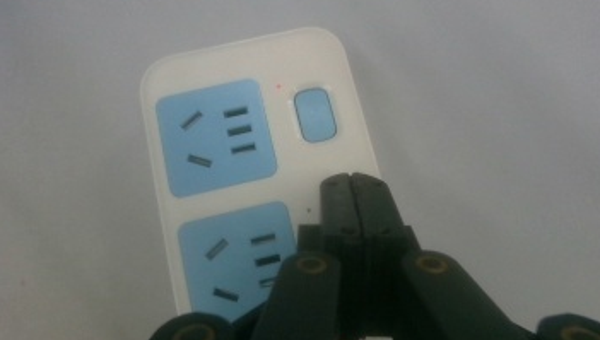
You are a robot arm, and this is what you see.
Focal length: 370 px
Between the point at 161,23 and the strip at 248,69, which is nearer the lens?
The strip at 248,69
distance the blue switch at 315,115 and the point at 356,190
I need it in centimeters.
Roughly 4.1 cm
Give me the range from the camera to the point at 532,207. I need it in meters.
Roughly 0.144 m
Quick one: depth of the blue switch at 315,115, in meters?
Roughly 0.122 m
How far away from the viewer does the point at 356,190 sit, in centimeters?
Roughly 9.0 cm
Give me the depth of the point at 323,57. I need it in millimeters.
Roughly 127 mm
